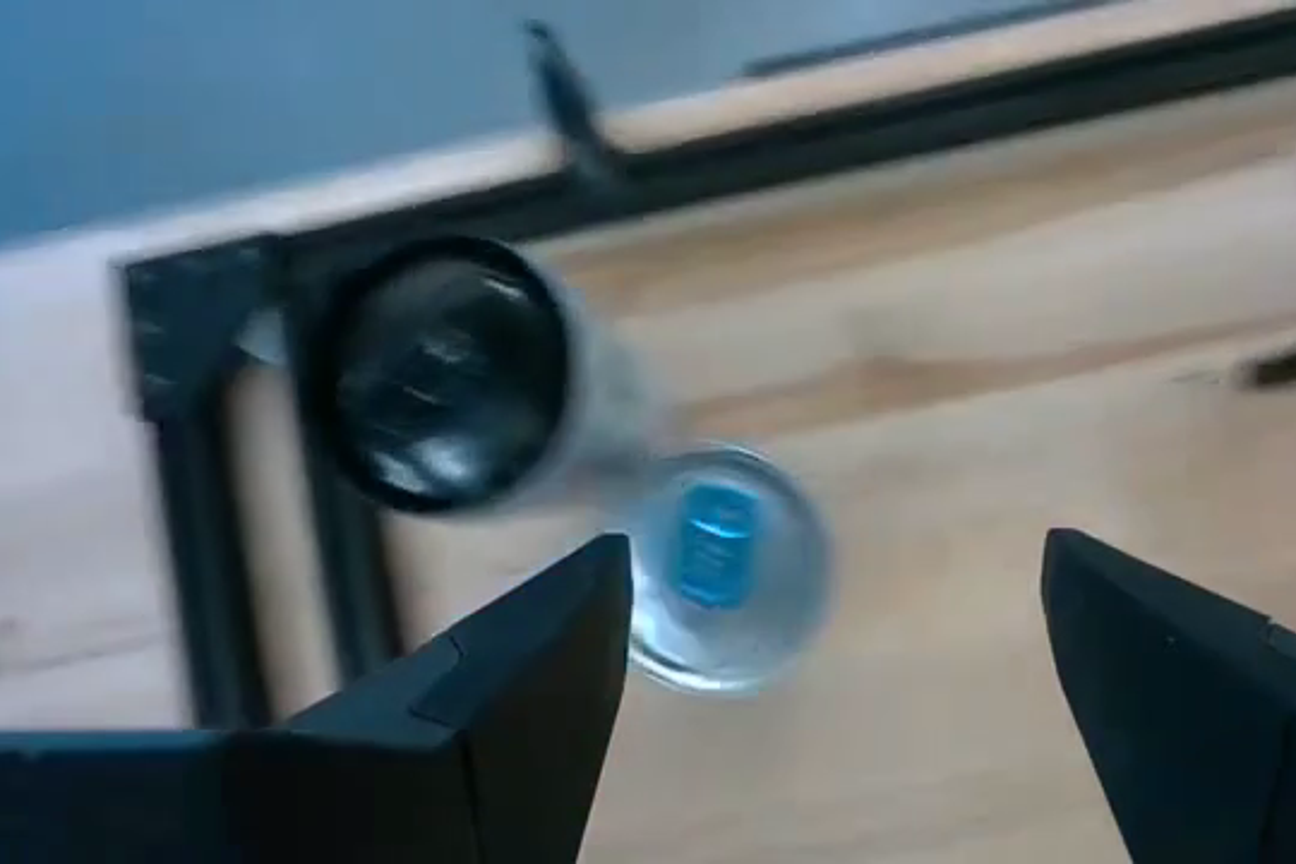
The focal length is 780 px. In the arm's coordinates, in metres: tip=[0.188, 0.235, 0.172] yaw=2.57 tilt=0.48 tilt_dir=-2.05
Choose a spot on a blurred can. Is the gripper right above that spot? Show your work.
Blurred can: pixel (718, 565)
Going straight down, the gripper lands at: (816, 555)
Error right in the picture ≈ -0.023 m
Error up in the picture ≈ -0.001 m
Picture right, in the arm's axes = (cos(yaw), sin(yaw)) = (cos(2.57), sin(2.57)) = (-0.841, 0.541)
Picture up, in the arm's axes = (-sin(yaw), cos(yaw)) = (-0.541, -0.841)
Move = error right · picture right + error up · picture up = -0.023 · (-0.841, 0.541) + (-0.001) · (-0.541, -0.841) = (0.020, -0.012) m
Target = tip + move = (0.188, 0.235) + (0.020, -0.012) = (0.208, 0.223) m
Length of the move = √(0.020² + (-0.012)²) = 0.023 m
Lined up (within 0.02 m)? 0.023 ≥ 0.02, so no
